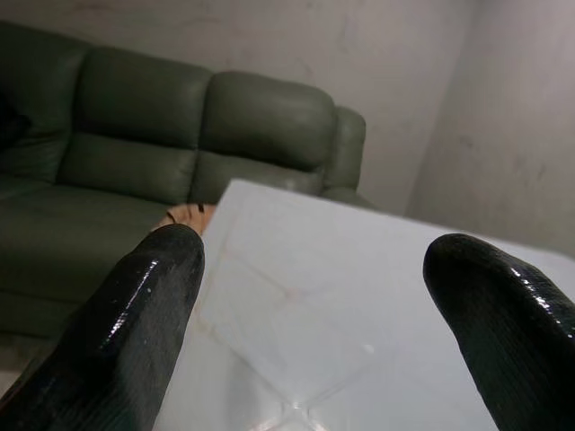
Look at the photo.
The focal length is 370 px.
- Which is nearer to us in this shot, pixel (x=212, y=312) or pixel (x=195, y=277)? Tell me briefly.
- Pixel (x=195, y=277) is nearer the lens.
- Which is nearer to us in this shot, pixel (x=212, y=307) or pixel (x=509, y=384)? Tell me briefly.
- Pixel (x=509, y=384) is nearer the lens.
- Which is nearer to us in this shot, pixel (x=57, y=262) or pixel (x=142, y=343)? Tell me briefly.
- Pixel (x=142, y=343) is nearer the lens.
